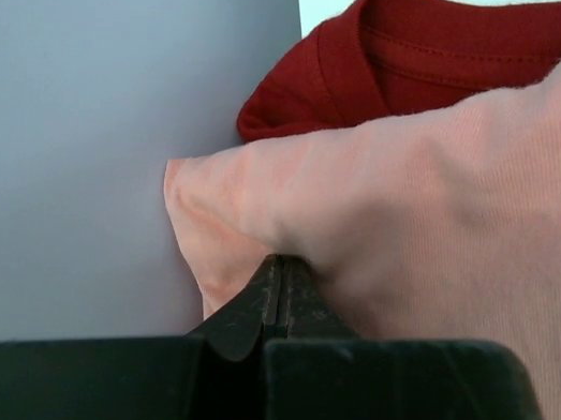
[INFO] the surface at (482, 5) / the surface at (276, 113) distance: 7.8 cm
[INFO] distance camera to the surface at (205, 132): 17.4 cm
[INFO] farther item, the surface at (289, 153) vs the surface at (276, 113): The surface at (276, 113)
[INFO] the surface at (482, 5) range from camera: 12.2 cm
